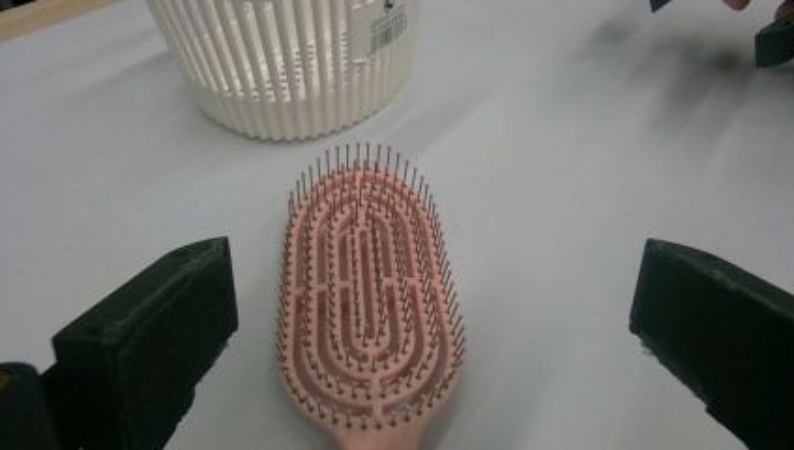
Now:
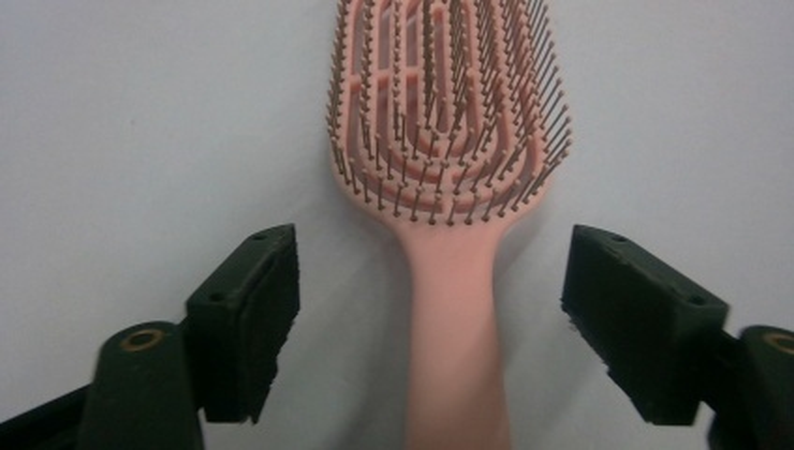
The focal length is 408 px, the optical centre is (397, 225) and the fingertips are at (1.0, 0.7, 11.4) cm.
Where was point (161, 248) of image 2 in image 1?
out of view
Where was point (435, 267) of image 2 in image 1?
out of view
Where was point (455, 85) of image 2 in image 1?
[379, 295]
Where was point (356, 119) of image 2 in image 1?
[300, 330]
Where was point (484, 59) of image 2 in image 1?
[400, 269]
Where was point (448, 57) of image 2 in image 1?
[372, 270]
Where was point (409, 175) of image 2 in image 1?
[344, 381]
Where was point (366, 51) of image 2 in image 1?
[306, 268]
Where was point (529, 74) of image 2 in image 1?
[437, 277]
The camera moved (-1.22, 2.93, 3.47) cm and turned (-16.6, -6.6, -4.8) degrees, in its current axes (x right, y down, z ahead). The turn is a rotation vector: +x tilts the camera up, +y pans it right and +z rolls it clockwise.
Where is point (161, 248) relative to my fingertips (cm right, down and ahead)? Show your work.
Same point in image 1: out of view, so can't triangulate
Estimated depth ≈ 13.0 cm
Right of the camera = (x - centre x) * depth / focal length = (161 - 397) * 13.0 / 408 = -7.5 cm
Down from the camera = (y - centre y) * depth / focal length = (248 - 225) * 13.0 / 408 = 0.7 cm
Offset = (right, down, depth) - fingertips = (-7.5, 0.7, 13.0) - (1.0, 0.7, 11.4) = (-8.5, 0.0, 1.6) cm
Between the fingers? no
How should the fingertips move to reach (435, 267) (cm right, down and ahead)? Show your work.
Same point in image 1: out of view, so can't triangulate
Estimated depth ≈ 10.5 cm
Right of the camera = (x - centre x) * depth / focal length = (435 - 397) * 10.5 / 408 = 1.0 cm
Down from the camera = (y - centre y) * depth / focal length = (267 - 225) * 10.5 / 408 = 1.1 cm
Offset = (right, down, depth) - fingertips = (1.0, 1.1, 10.5) - (1.0, 0.7, 11.4) = (0.0, 0.4, -0.9) cm
Between the fingers? yes
